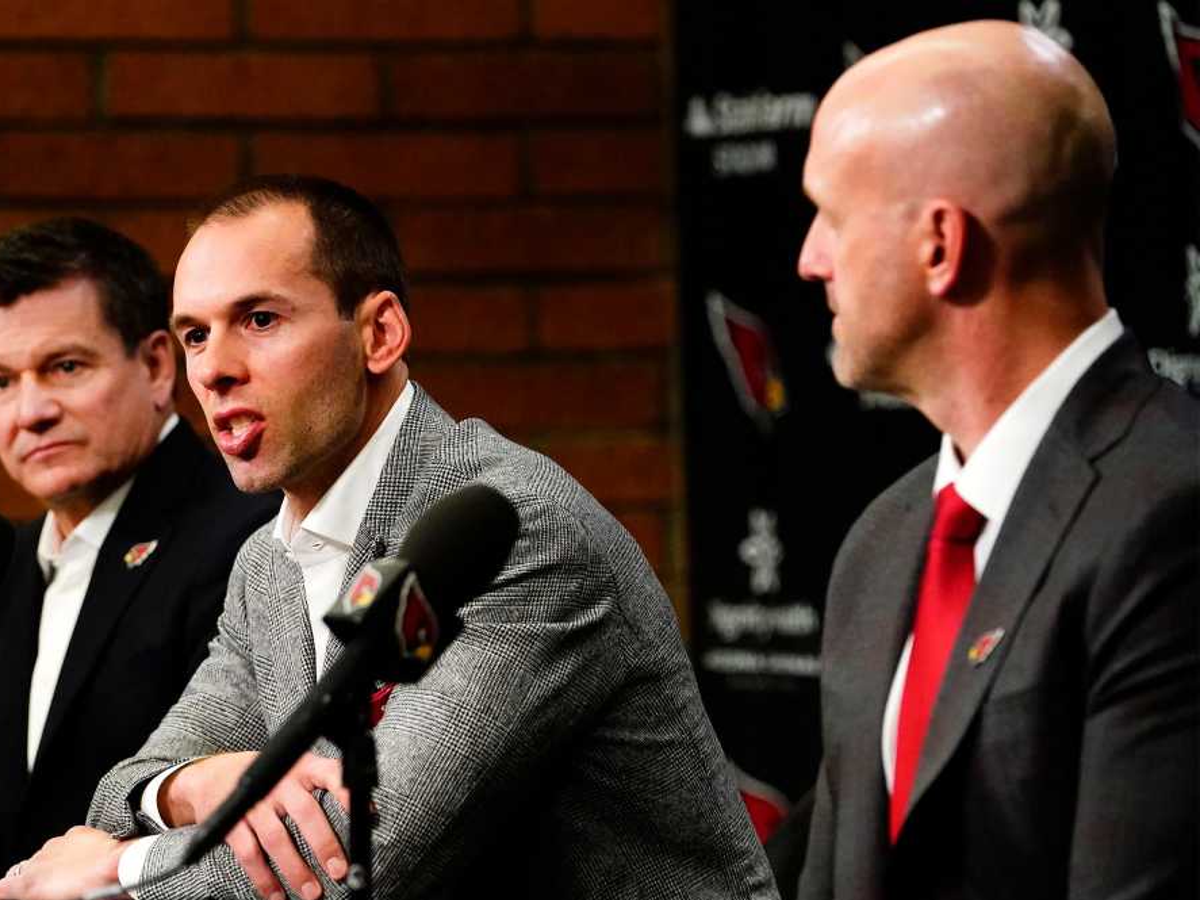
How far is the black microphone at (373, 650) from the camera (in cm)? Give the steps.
Opposite edges: (493, 487), (189, 866)
Actual span parallel to the image plane ≈ 37.0 cm
Span in the image = sqrt((493 - 189)^2 + (866 - 487)^2) = 486 px
Focal length ≈ 5070 px
Distance = focal length * actual span / span in the image = 5070 * 37.0 / 486 = 386.0 cm
